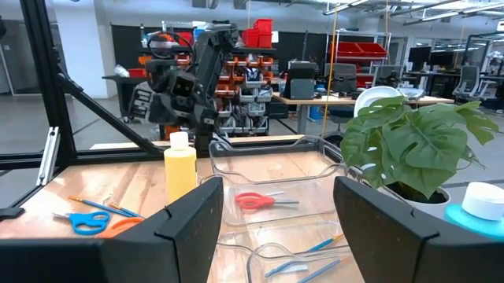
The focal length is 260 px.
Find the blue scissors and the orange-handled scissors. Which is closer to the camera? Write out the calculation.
Blue scissors: at (95, 219), depth: about 44.3 cm
Orange-handled scissors: at (250, 200), depth: about 51.0 cm
Depths: 44.3 < 51.0
Closer to the camera: blue scissors
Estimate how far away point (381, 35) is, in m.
4.99
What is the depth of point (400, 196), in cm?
36.1
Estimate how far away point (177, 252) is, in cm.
6.0
